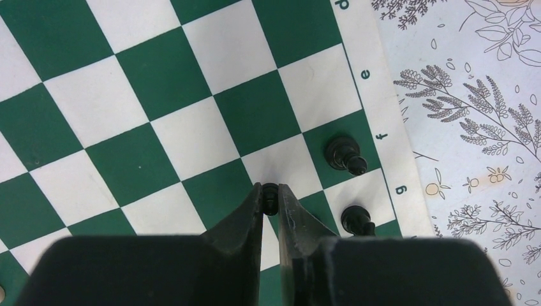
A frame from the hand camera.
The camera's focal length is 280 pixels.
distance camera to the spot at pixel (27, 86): 13.9 centimetres
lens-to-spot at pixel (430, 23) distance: 14.6 centimetres
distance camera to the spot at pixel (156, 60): 14.0 centimetres
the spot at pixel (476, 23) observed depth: 14.8 centimetres
